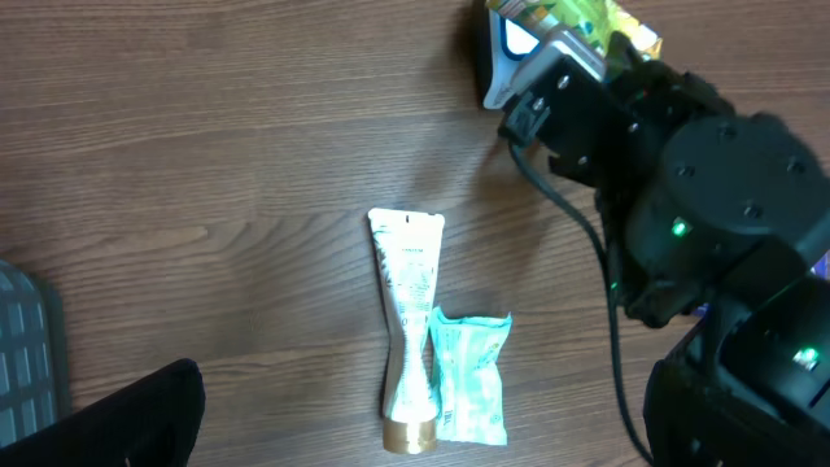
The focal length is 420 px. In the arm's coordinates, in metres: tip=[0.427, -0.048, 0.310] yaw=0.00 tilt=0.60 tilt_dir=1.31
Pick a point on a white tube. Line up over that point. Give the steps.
White tube: at (407, 231)
Spot straight below the gripper: (357, 307)
Error right in the picture ≈ 0.043 m
Error up in the picture ≈ 0.071 m
Picture right, in the arm's axes = (cos(yaw), sin(yaw)) = (cos(0.00), sin(0.00)) = (1.000, 0.000)
Picture up, in the arm's axes = (-sin(yaw), cos(yaw)) = (0.000, 1.000)
Move = error right × picture right + error up × picture up = 0.043 × (1.000, 0.000) + 0.071 × (0.000, 1.000) = (0.043, 0.071) m
Target = tip + move = (0.427, -0.048) + (0.043, 0.071) = (0.470, 0.023) m
Distance to move = √(0.043² + 0.071²) = 0.083 m
Lined up before moving (within 0.02 m)? 0.083 ≥ 0.02, so no
